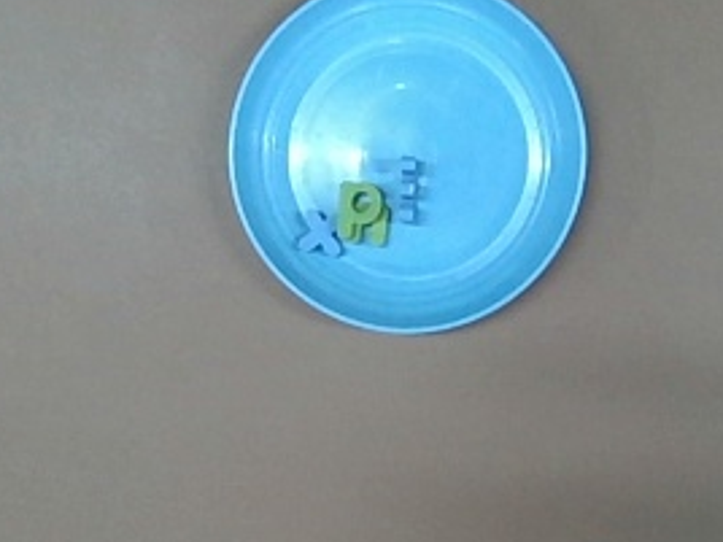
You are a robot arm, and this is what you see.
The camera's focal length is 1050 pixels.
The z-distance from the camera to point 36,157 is 0.621 metres.
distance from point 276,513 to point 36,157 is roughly 0.252 metres
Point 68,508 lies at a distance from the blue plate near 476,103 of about 0.340 metres.
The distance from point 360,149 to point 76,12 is 0.180 metres.
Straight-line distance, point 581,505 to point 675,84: 0.253 metres.
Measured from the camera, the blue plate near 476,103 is 0.603 metres away.
